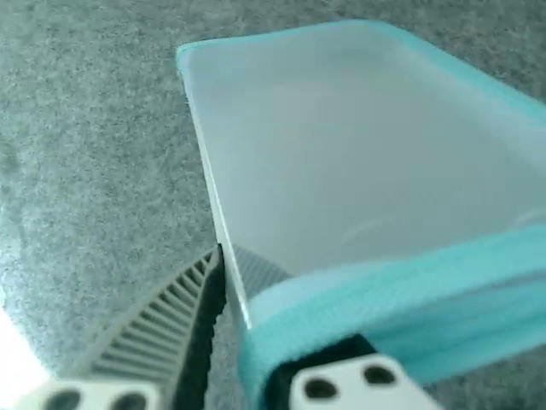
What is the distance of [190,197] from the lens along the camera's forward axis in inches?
8.53

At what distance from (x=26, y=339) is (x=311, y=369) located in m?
0.196

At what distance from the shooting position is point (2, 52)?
0.220m

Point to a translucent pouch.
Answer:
(358, 163)

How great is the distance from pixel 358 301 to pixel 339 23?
201 mm

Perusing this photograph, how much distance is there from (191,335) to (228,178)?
0.082 metres

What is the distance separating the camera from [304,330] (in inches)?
3.26

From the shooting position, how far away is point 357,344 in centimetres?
8.2

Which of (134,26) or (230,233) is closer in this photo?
(230,233)

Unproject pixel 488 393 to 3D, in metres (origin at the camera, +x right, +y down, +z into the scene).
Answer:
(0.120, 0.103, 0.214)

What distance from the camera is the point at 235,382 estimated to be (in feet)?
0.687

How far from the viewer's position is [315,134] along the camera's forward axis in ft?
0.576

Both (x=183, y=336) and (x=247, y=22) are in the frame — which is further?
(x=247, y=22)

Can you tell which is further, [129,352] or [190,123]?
[190,123]

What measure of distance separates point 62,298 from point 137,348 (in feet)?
0.499

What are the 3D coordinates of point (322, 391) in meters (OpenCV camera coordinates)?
(0.009, 0.034, 0.071)

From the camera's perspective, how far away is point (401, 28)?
9.10 inches

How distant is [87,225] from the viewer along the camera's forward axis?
0.213m
